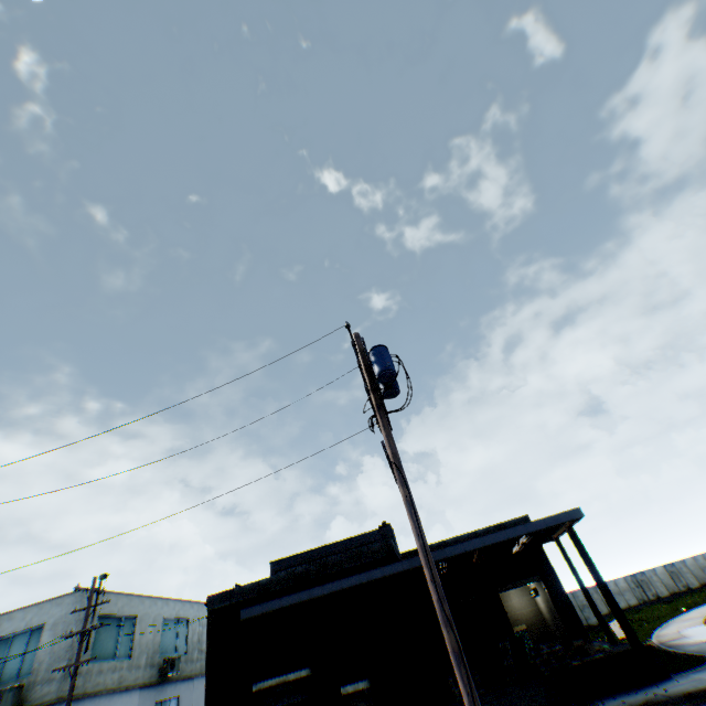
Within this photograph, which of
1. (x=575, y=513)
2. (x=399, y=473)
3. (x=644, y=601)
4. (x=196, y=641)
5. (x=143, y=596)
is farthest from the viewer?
(x=644, y=601)

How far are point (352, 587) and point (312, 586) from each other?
2006mm

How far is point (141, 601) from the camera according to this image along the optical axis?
25.8m

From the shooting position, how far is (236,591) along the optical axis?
17953 mm

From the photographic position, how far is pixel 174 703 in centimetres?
2620

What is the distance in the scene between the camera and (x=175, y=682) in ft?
87.6

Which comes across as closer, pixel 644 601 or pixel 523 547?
pixel 523 547

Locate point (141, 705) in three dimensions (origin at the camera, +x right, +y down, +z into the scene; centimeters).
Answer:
(-1399, 2334, 2338)

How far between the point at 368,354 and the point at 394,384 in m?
1.01

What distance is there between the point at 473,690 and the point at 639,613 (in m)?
44.8

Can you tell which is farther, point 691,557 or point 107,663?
point 691,557

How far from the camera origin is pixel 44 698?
18844 millimetres

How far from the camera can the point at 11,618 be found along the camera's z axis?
21.8m

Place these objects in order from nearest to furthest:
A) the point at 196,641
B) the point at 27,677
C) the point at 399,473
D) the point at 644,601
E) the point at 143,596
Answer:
the point at 399,473
the point at 27,677
the point at 143,596
the point at 196,641
the point at 644,601

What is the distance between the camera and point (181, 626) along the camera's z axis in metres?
29.0

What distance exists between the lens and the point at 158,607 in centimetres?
2708

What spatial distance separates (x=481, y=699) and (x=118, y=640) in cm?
2308

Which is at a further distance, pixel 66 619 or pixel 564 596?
pixel 66 619

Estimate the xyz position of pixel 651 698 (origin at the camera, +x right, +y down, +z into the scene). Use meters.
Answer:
(9.85, 11.41, 11.65)

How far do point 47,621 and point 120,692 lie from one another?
21.3 ft

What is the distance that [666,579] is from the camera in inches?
1665

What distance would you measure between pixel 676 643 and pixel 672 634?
12.6ft

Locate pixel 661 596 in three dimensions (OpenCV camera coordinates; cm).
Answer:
(3625, 2860, 4150)
